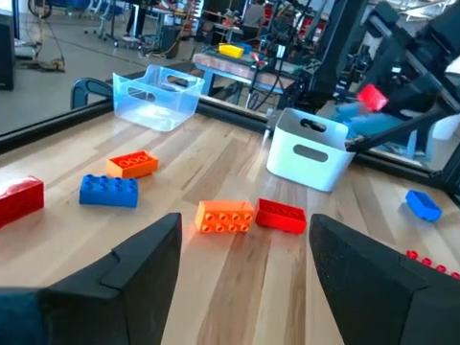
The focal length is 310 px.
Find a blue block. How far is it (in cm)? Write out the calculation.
Location: (104, 191)
Edge pixels: (81, 189), (137, 193)
Size in pixels = √((137 - 81)² + (193 - 189)²) = 56 px
Real size ≈ 6.2 cm
Depth = focal length · real size / size in pixels = 310 · 6.2 / 56 = 34.3 cm
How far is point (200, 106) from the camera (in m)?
0.761
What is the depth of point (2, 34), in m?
2.602
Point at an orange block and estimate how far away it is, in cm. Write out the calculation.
Location: (222, 216)
Edge pixels: (195, 216), (252, 216)
Size in pixels = 252 - 195 = 57 px
Real size ≈ 6.7 cm
Depth = focal length · real size / size in pixels = 310 · 6.7 / 57 = 36.4 cm
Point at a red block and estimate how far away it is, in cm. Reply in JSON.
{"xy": [9, 201], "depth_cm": 29.1}
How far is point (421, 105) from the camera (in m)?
0.448
